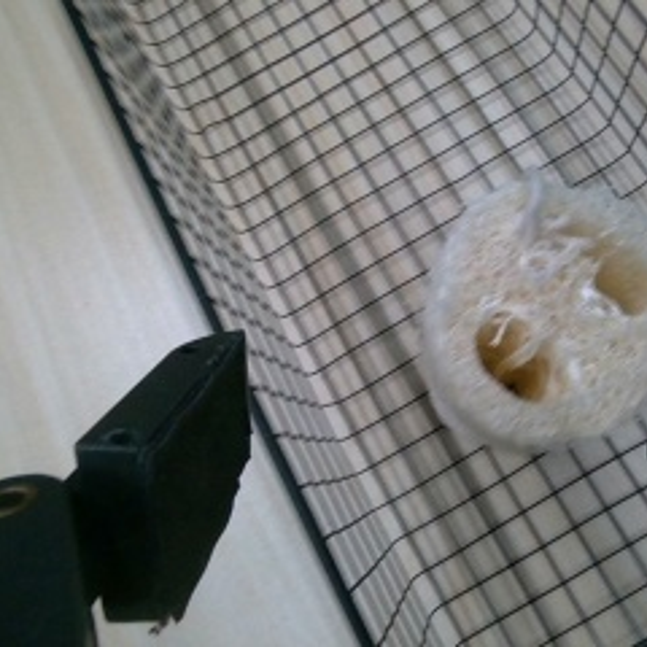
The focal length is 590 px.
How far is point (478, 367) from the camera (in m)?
0.13
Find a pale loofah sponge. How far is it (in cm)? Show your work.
Position in the image: (559, 281)
Edges: (526, 449), (578, 190)
Apparent size = √((578 - 526)² + (449 - 190)²) = 264 px
Actual size ≈ 6.0 cm
Distance from the camera = focal length × actual size / apparent size = 590 × 6.0 / 264 = 13.4 cm
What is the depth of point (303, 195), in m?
0.24
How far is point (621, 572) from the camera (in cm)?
19.3
